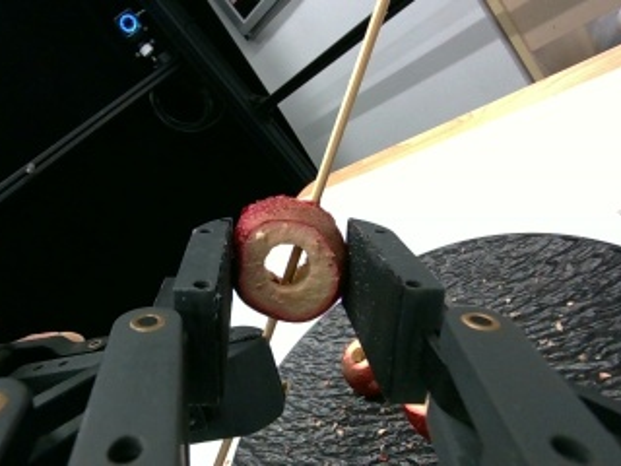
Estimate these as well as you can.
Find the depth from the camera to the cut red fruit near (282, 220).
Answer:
10.2 centimetres, roughly.
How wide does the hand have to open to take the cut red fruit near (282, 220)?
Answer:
Looks like 2.6 centimetres.
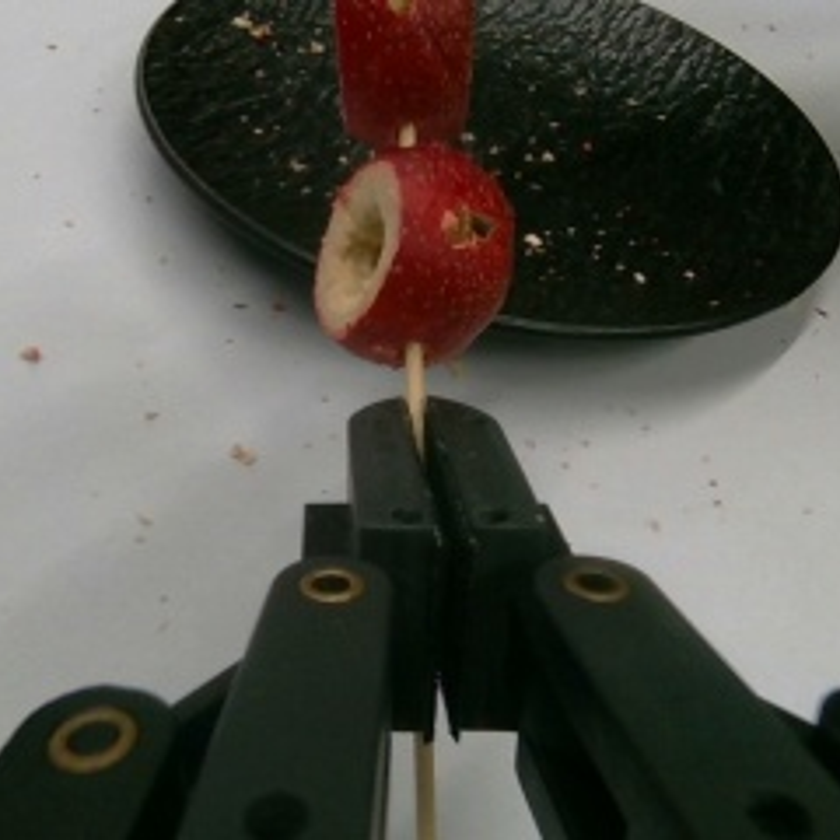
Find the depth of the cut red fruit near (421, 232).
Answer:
8.2 centimetres, roughly.
